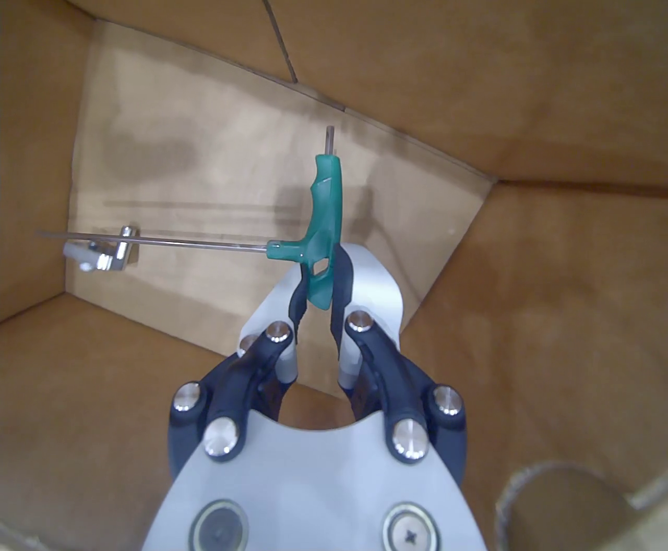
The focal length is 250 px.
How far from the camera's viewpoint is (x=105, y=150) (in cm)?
17.1

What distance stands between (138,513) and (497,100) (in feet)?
0.778

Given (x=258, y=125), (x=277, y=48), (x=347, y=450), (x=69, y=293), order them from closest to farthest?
(x=347, y=450)
(x=277, y=48)
(x=258, y=125)
(x=69, y=293)

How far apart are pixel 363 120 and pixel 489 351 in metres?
0.152

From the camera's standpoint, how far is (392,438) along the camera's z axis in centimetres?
5.6

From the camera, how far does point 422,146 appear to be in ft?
0.527

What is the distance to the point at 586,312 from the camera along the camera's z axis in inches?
3.23

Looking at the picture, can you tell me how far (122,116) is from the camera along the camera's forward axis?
0.163 metres

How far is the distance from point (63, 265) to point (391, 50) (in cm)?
28.5

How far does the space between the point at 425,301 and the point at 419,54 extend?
0.161 meters

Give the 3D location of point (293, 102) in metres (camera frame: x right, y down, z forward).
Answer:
(-0.020, -0.104, 0.156)

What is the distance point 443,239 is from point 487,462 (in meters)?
0.133

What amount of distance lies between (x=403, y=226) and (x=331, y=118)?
87 mm

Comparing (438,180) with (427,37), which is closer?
(427,37)

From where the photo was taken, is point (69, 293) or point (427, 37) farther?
point (69, 293)

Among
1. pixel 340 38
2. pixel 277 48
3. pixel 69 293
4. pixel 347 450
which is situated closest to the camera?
pixel 347 450

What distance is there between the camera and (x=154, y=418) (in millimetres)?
156

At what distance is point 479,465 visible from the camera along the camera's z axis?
0.097m

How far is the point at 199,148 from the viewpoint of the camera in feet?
0.552

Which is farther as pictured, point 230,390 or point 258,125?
point 258,125

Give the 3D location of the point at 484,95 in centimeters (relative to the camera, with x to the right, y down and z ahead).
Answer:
(5.5, -5.8, 8.0)

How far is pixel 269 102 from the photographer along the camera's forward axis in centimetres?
15.7

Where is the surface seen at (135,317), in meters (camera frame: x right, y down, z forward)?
(-0.168, 0.047, 0.216)
